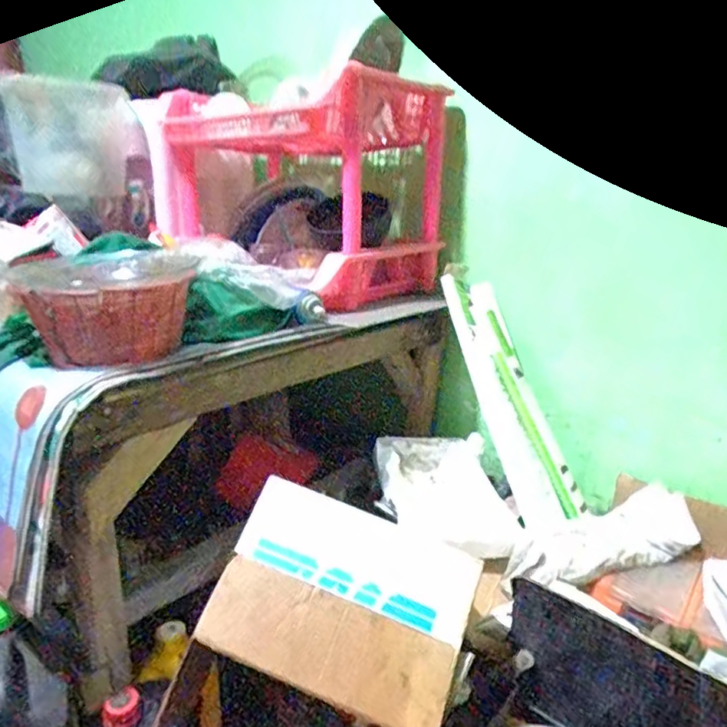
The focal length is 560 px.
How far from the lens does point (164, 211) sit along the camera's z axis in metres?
1.067

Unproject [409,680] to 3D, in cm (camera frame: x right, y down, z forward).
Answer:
(4.7, 32.5, 57.6)

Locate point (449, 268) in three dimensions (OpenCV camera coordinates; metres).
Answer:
(0.146, -0.161, 0.947)

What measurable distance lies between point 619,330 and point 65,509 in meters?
0.836

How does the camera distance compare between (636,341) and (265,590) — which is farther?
(636,341)

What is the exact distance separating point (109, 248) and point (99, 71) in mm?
419

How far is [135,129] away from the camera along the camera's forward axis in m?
1.042

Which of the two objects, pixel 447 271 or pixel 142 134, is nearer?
pixel 447 271

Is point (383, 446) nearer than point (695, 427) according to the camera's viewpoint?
No

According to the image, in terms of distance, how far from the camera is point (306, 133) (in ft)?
2.638

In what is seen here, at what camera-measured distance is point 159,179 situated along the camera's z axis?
3.418 feet

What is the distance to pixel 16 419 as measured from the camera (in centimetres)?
60.5

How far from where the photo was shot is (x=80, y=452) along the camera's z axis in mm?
576

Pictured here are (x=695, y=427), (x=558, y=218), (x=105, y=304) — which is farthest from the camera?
(x=558, y=218)

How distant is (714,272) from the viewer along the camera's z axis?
822mm

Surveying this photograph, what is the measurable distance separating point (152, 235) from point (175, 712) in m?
0.749

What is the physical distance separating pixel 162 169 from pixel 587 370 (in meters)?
0.845

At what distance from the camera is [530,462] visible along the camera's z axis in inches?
36.20

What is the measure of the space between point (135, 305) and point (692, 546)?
0.828 m

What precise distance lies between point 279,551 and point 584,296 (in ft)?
2.186

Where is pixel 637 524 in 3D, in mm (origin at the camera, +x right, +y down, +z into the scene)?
(418, 245, 856)

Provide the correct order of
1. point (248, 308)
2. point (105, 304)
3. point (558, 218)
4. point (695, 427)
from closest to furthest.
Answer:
point (105, 304) < point (248, 308) < point (695, 427) < point (558, 218)

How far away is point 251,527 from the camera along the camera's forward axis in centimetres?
64.4
